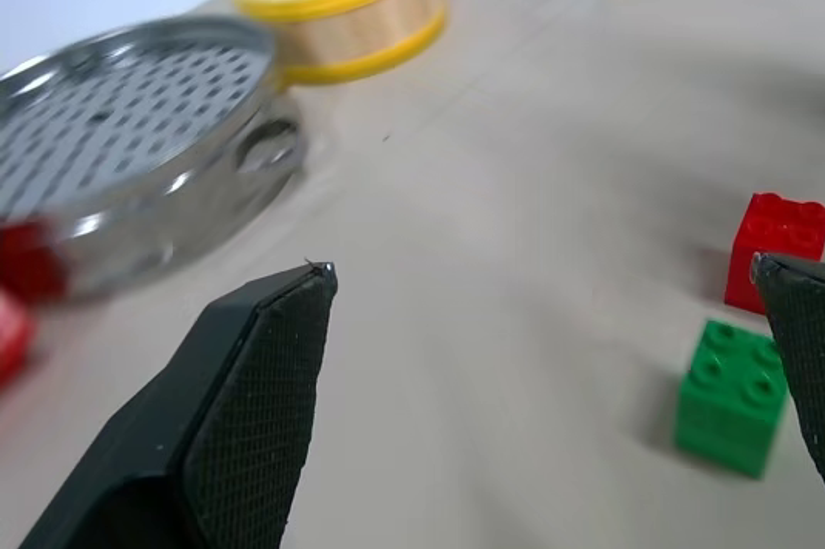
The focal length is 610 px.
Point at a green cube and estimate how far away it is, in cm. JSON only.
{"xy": [734, 386], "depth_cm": 18.4}
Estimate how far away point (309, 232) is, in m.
0.337
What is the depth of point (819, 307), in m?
0.084
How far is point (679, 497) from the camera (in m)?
0.203
